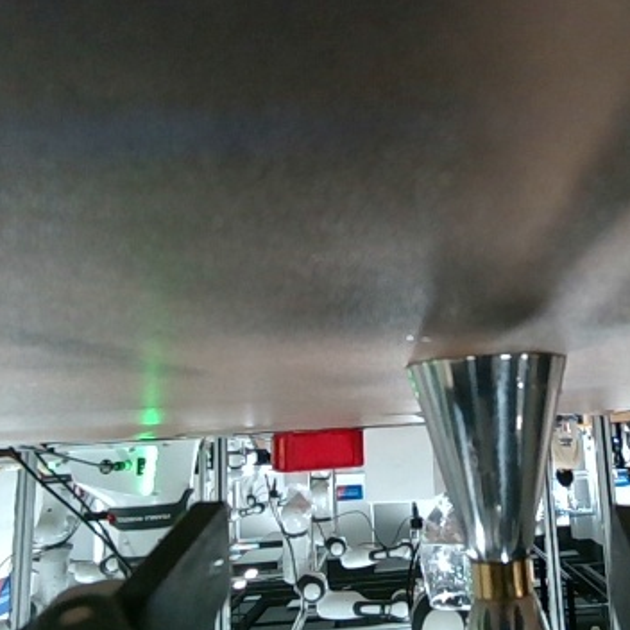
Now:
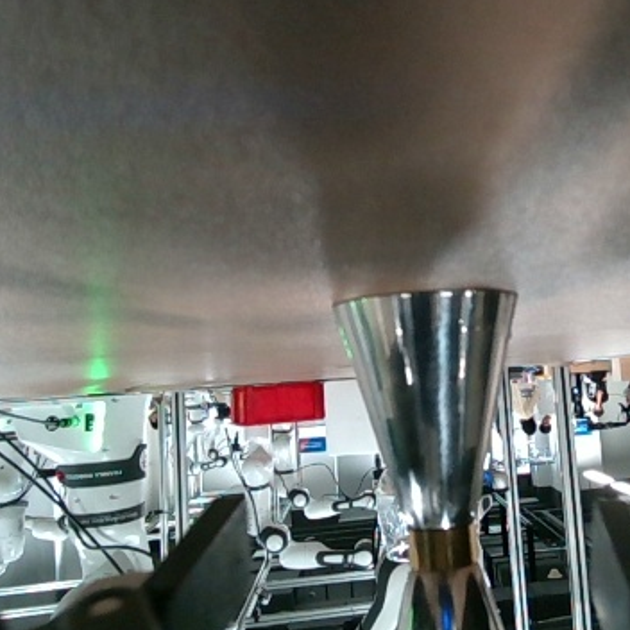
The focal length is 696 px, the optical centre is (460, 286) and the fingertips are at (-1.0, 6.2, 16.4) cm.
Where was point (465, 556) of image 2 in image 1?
[522, 588]
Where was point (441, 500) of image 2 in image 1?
[501, 536]
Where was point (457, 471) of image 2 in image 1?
[515, 512]
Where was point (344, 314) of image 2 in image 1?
[418, 373]
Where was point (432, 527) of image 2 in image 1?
[493, 560]
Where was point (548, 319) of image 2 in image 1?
[590, 374]
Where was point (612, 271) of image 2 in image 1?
out of view
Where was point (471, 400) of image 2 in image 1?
[527, 449]
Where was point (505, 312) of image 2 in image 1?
[556, 372]
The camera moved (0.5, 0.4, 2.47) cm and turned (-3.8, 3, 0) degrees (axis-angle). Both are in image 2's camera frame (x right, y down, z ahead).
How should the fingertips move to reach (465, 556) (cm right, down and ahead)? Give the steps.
Match in image 1: (522, 588)
Lens distortion: small
Without the rotation = (522, 588) rotated by (3.8, -3, 0) degrees = (484, 534)
Parallax in y = 534 − 556 = -22 px
Pixels from centre = 534 − 286 = 248 px
Depth = (focal length × move down − pixels from centre × move ahead) ÷ parallax = (696 × 0.4 − 248 × 2.47) ÷ (-22) = (278.4 − 612.56) ÷ (-22) = -334.16 ÷ (-22) = 15.2 cm
Right of the camera = (x − centre x) × depth ÷ focal length = (465 − 460) × 15.2 ÷ 696 = 0.1 cm
Down from the camera = (y − centre y) × depth ÷ focal length = (556 − 286) × 15.2 ÷ 696 = 5.9 cm
Offset = (right, down, depth) − fingertips = (0.1, 5.9, 15.2) − (-1.0, 6.2, 16.4) = (1.1, -0.3, -1.2) cm
If I closed now, would that point be between the fingertips? yes
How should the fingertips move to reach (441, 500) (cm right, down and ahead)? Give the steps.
Match in image 1: (501, 536)
Lens distortion: small
Without the rotation = (501, 536) rotated by (3.8, -3, 0) degrees = (464, 485)
Parallax in x = 464 − 441 = 23 px
Pixels from centre = 464 − 460 = 4 px
Depth = (focal length × move right − pixels from centre × move ahead) ÷ parallax = (696 × 0.5 − 4 × 2.47) ÷ 23 = (348 − 9.88) ÷ 23 = 338.12 ÷ 23 = 14.7 cm
Right of the camera = (x − centre x) × depth ÷ focal length = (441 − 460) × 14.7 ÷ 696 = -0.4 cm
Down from the camera = (y − centre y) × depth ÷ focal length = (500 − 286) × 14.7 ÷ 696 = 4.5 cm
Offset = (right, down, depth) − fingertips = (-0.4, 4.5, 14.7) − (-1.0, 6.2, 16.4) = (0.6, -1.7, -1.7) cm
If I closed now, would that point be between the fingertips? no
